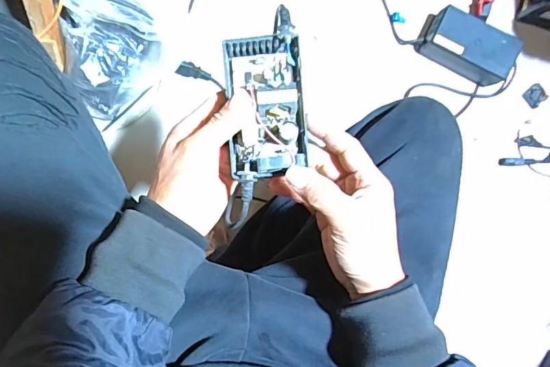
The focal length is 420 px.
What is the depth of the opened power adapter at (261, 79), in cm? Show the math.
Edge pixels: (279, 5), (292, 166)
Real size ≈ 14.2 cm
Size in the image = √((292 - 279)² + (166 - 5)²) = 162 px
Distance from the camera = focal length · real size / size in the image = 420 · 14.2 / 162 = 36.8 cm
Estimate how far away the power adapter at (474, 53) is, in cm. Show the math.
Edge pixels: (424, 24), (511, 69)
Real size ≈ 18.8 cm
Size in the image = √((511 - 424)² + (69 - 24)²) = 98 px
Distance from the camera = focal length · real size / size in the image = 420 · 18.8 / 98 = 80.6 cm
